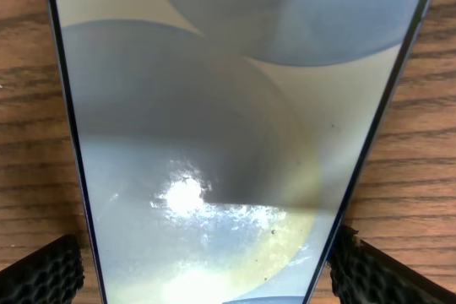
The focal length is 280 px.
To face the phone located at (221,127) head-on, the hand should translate 0 inches to the right and 2 inches up.
